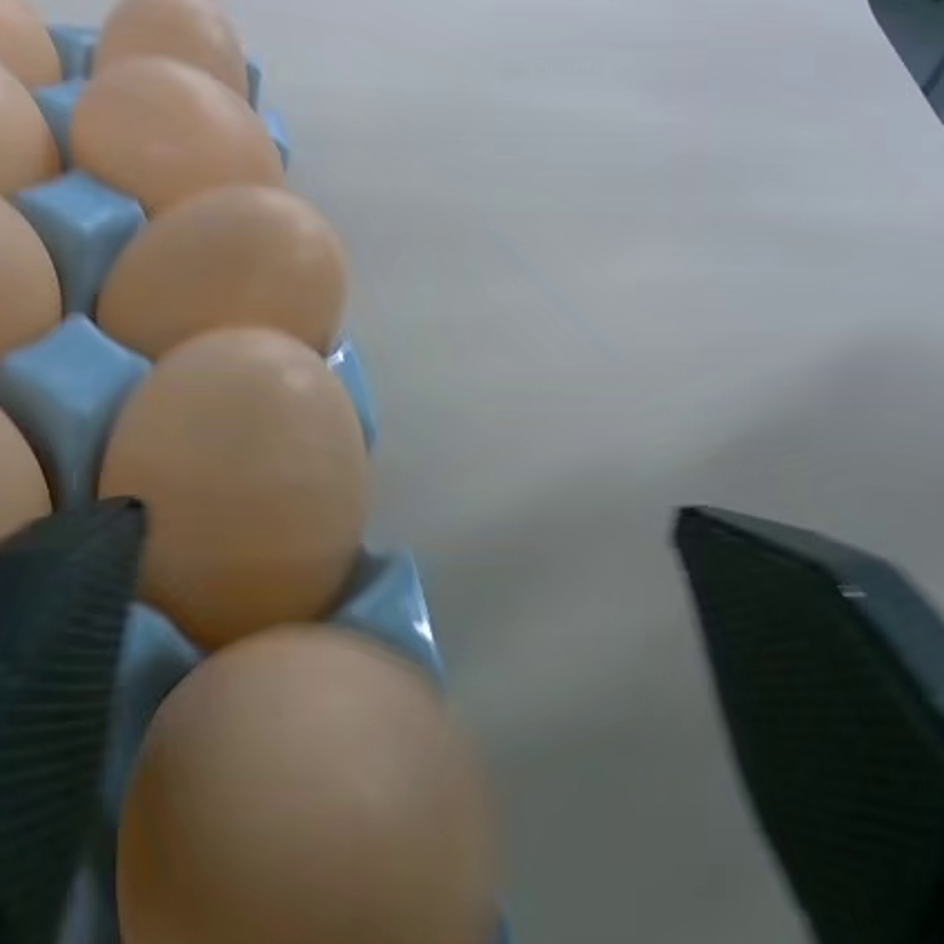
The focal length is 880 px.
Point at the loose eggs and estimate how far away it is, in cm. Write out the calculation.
Pixel: (221, 266)
Opposite edges: (108, 276), (344, 266)
Span in the image = sqrt((344 - 108)^2 + (276 - 266)^2) = 236 px
Real span ≈ 4.0 cm
Distance = focal length * real span / span in the image = 880 * 4.0 / 236 = 14.9 cm
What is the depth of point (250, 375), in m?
0.116
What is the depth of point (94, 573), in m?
0.083
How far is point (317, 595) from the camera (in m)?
0.120
